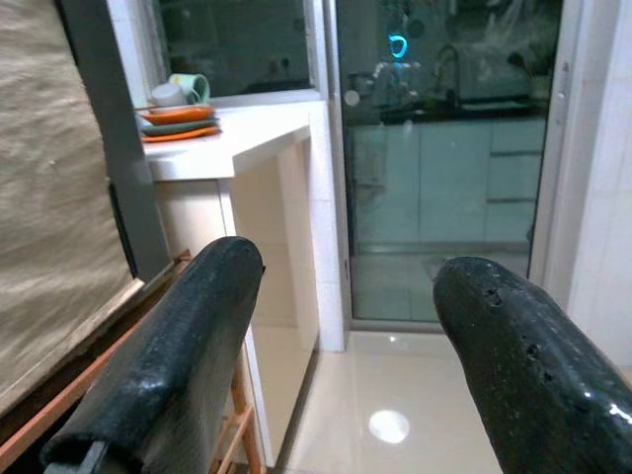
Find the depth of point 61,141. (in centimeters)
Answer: Estimated at 38.8 centimeters.
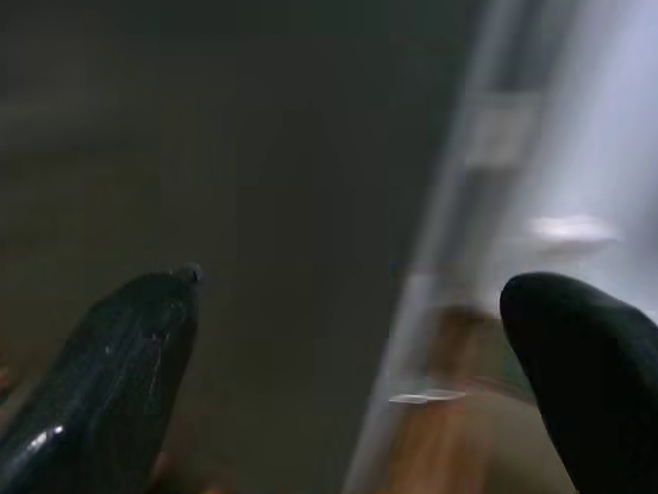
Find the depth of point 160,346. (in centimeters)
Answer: Estimated at 7.2 centimeters.
